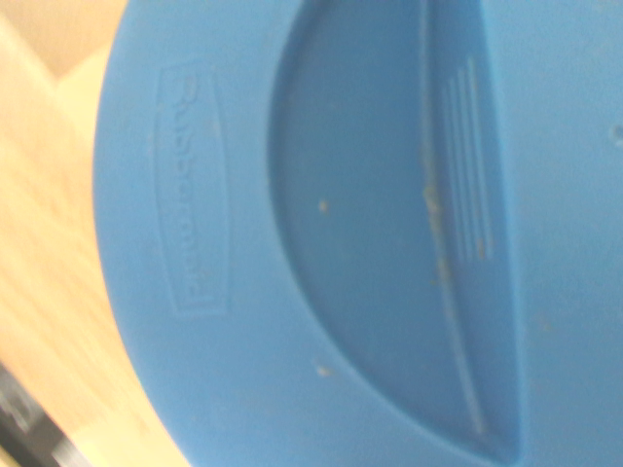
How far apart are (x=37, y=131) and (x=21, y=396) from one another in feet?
0.594

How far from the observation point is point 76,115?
1.222 ft

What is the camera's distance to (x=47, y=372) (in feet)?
1.330

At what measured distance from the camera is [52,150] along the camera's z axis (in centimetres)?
37.6

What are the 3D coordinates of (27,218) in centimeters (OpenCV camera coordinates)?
(-18.4, -0.6, 38.4)

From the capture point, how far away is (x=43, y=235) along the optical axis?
38.7 centimetres

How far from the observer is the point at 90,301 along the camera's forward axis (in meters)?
0.396

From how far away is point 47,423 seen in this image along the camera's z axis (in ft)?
1.353

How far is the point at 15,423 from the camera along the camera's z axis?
41.1 cm

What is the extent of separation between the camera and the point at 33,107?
0.372m

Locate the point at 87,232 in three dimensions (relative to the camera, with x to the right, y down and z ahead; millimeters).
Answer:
(-147, 2, 386)

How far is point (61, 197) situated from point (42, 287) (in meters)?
0.063
